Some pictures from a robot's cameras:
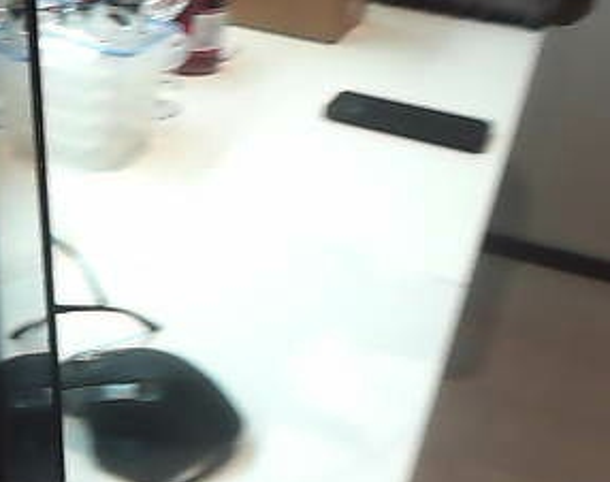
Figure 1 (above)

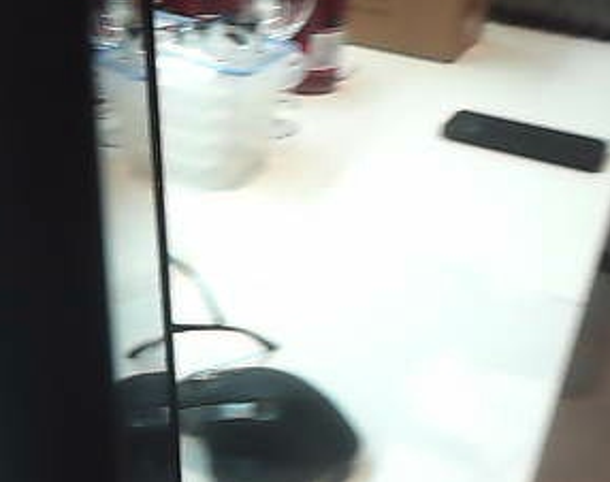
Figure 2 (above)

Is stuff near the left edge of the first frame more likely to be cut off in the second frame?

No

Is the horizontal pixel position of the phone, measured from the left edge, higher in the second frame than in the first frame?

Yes

